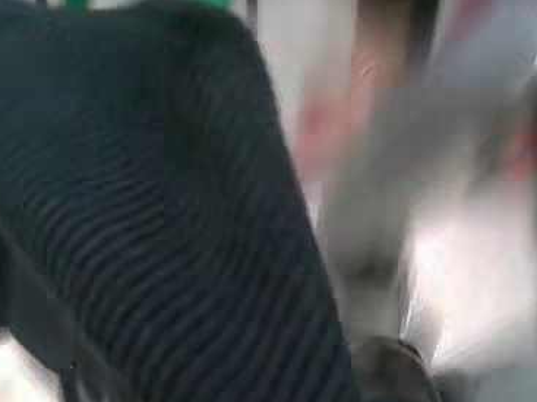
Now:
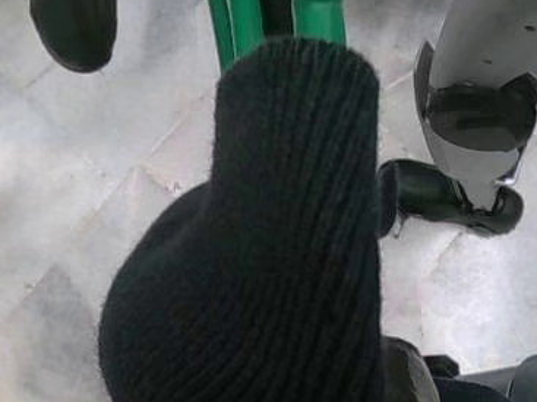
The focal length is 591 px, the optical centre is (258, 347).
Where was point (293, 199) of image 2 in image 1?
moved
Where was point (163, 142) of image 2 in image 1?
hidden
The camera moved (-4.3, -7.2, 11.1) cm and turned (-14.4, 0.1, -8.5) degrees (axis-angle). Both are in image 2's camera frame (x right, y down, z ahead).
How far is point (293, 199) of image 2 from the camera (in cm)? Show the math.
In image 1: it moved, so can't triangulate
Estimated depth ≈ 5.8 cm
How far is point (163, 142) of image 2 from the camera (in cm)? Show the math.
In image 1: hidden, so can't triangulate
Estimated depth ≈ 78.7 cm
